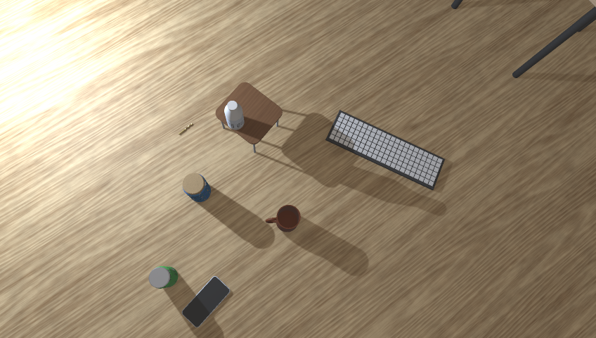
<question>How far apart, point to point, are the jar near (163, 277) and the phone near (206, 301)?</question>
<answer>0.18 m</answer>
<question>Estimate how far pixel (400, 155) lies from the bottle near (234, 115) in the physical scene.</question>
<answer>0.64 m</answer>
<question>What's the z-distance of the phone near (206, 301) from the camera?</question>
<answer>1.32 m</answer>
<question>Estimate the camera's range to the bottle near (234, 115).</question>
<answer>1.23 m</answer>
<question>What's the length of the vector from pixel (403, 165) to the mug near (286, 218)?</question>
<answer>0.47 m</answer>
<question>Tell me how far into the scene pixel (400, 155) sits, measured from the camera.</question>
<answer>1.49 m</answer>
